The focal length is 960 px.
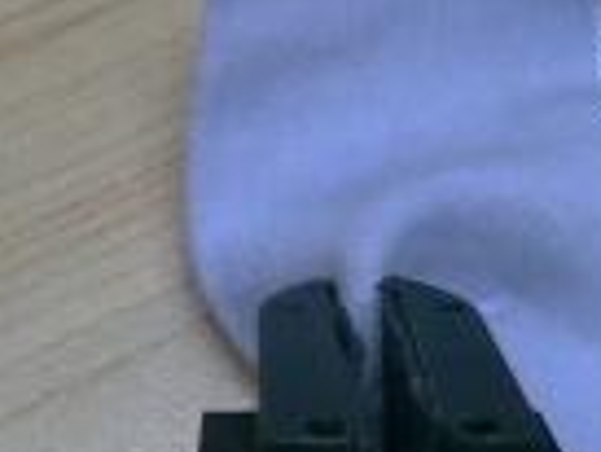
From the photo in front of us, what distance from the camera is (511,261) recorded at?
0.104m

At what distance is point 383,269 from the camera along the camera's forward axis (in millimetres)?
101

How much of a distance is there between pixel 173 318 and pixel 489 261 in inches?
1.59

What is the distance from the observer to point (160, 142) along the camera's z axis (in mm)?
132

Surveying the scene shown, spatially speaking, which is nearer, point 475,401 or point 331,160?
point 475,401

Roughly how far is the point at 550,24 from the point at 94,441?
3.18 inches

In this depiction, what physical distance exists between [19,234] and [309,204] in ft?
0.137

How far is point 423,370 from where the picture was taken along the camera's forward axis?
8.4 centimetres

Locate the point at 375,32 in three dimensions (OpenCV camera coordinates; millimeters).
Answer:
(9, -25, 126)

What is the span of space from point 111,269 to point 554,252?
5.6cm

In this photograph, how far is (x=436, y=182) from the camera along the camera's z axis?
0.106 meters

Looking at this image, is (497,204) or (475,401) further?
(497,204)

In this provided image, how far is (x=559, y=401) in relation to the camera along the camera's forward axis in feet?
0.328

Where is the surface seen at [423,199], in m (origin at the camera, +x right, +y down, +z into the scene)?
(0.013, -0.003, 0.104)

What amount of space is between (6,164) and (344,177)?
0.049 meters

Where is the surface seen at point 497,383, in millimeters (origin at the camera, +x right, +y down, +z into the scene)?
(17, 14, 81)

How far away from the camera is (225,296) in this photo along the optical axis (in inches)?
4.26

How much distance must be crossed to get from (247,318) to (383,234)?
0.057 ft

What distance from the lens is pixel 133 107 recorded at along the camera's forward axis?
13.6 cm

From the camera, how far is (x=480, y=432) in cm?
7.7
